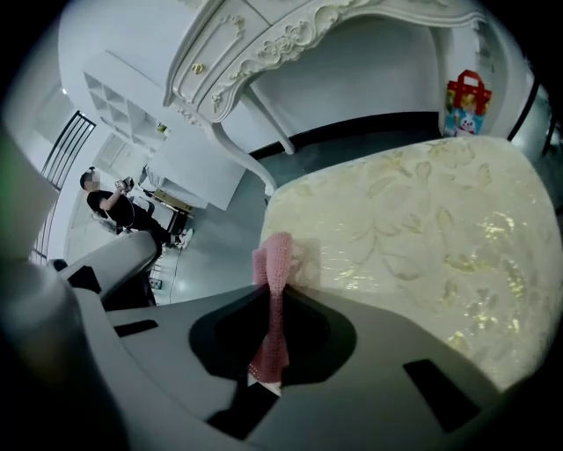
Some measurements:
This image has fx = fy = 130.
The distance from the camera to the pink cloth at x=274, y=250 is 10 centimetres.
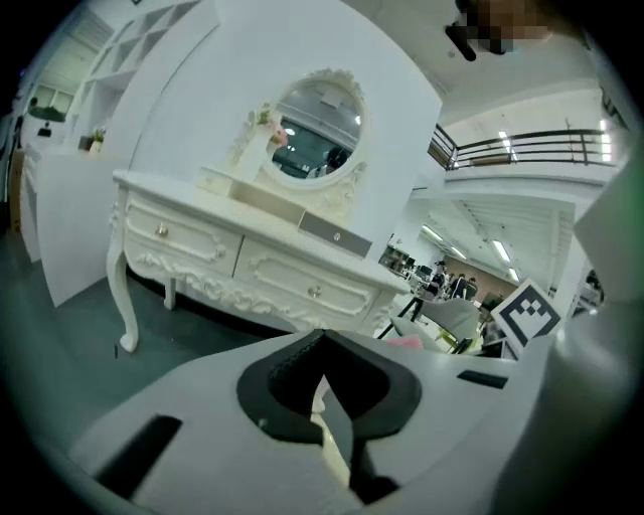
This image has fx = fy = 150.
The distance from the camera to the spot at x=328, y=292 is 37 centimetres.
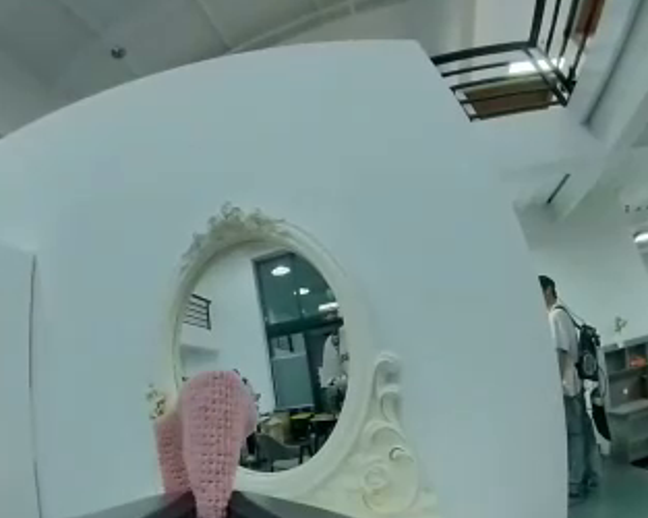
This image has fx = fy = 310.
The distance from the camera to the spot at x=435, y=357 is 61 centimetres.
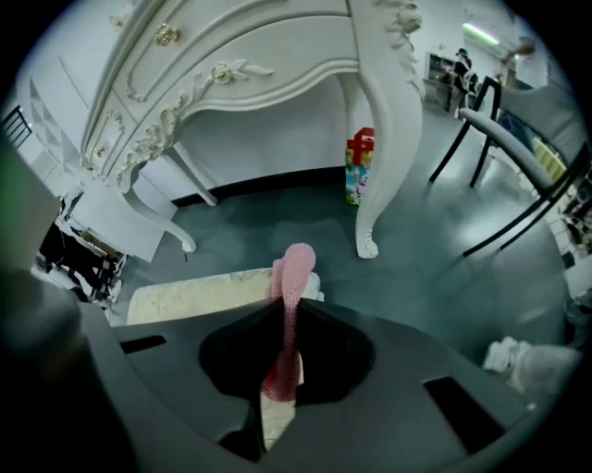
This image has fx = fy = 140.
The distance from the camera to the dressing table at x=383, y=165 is 19 centimetres.
